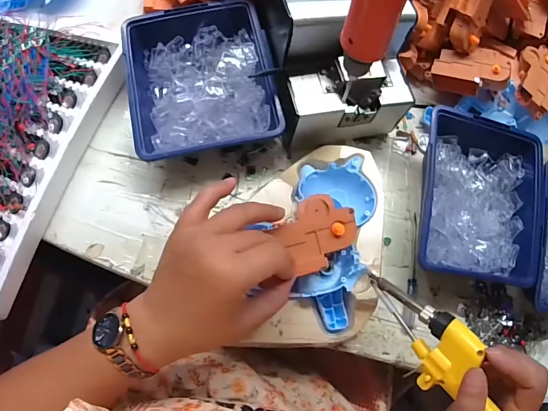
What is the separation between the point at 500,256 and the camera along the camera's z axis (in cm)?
37.1

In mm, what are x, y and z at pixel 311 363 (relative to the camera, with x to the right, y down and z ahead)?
(45, 181, 434)

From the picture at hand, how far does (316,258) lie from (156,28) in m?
0.299

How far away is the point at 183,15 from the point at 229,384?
37.2 centimetres

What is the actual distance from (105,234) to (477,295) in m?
0.405

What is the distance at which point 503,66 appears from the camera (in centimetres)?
38.1

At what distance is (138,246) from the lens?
381 mm

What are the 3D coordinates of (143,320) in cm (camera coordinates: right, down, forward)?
(-8.9, 8.0, 25.8)

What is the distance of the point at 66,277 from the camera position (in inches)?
43.55

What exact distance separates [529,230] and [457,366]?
0.217 meters

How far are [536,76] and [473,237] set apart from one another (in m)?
0.217

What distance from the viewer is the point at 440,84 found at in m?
0.425

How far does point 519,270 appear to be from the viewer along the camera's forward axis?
0.360 m

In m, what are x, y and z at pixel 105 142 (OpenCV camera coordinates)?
(-0.186, -0.071, 0.413)

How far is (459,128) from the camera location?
1.276 feet

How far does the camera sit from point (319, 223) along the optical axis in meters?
0.326

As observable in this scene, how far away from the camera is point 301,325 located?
33.7 centimetres
